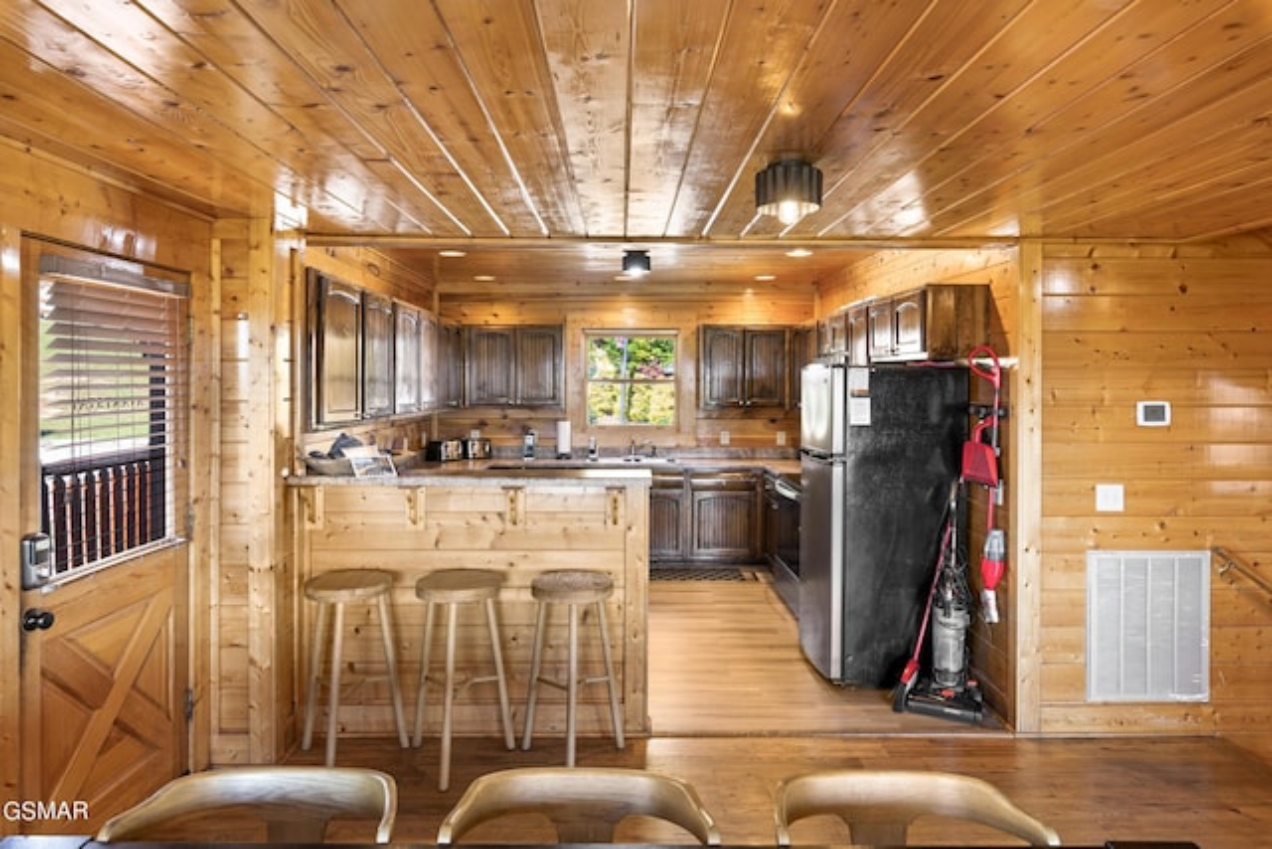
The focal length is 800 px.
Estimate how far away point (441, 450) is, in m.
6.578
